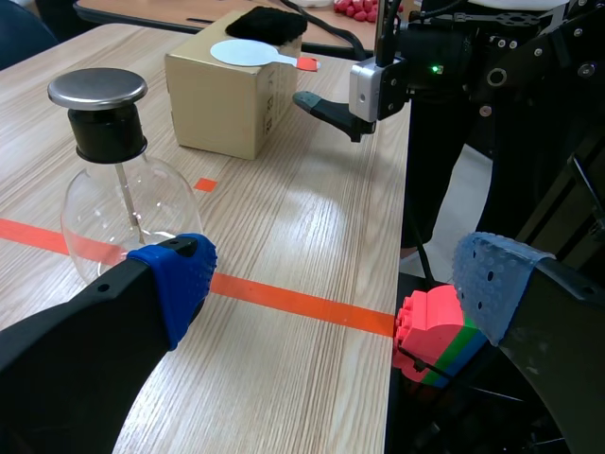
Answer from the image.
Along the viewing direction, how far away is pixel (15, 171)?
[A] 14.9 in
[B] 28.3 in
[A] 14.9 in
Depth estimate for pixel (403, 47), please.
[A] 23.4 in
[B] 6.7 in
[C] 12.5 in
[C] 12.5 in
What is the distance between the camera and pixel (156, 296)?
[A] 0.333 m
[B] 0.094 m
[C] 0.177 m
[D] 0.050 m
[B] 0.094 m
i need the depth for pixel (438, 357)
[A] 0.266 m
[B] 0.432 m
[A] 0.266 m
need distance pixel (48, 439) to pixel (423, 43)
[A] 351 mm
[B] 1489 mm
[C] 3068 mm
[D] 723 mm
[A] 351 mm
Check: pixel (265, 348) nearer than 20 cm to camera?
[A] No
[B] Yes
[A] No
